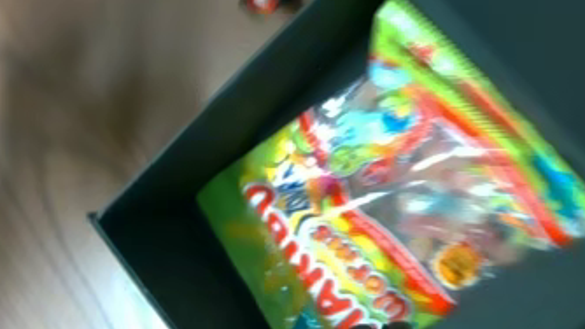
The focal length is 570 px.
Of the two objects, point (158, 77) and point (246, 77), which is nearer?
point (246, 77)

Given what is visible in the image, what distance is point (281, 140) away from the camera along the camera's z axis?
31.7 centimetres

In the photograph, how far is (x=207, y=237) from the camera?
341 mm

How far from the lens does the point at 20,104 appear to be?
405mm

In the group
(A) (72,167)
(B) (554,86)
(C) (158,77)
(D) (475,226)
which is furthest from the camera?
(A) (72,167)

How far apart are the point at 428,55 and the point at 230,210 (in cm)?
14.6

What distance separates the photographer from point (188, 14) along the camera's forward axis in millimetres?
357

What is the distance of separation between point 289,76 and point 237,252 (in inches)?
4.28

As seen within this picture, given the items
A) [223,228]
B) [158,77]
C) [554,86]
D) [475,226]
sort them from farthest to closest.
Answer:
[158,77], [223,228], [475,226], [554,86]

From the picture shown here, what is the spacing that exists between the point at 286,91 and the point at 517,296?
6.34 inches

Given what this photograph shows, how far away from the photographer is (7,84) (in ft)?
1.341

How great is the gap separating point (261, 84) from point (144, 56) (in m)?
0.124

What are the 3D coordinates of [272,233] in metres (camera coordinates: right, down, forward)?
(-0.010, 0.037, 0.313)

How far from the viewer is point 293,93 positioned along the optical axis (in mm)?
309

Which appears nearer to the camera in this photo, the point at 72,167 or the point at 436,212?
the point at 436,212

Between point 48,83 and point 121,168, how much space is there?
80 mm

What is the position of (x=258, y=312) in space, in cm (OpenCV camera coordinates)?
(-1.8, 8.4, 32.7)

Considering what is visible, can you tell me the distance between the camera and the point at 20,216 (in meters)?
0.404

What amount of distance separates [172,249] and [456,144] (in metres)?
0.158

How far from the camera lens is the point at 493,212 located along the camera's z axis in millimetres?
257

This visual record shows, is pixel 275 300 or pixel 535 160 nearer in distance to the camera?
pixel 535 160

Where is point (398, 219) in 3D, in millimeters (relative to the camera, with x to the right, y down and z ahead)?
(53, 28, 280)

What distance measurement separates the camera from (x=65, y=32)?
1.283 feet
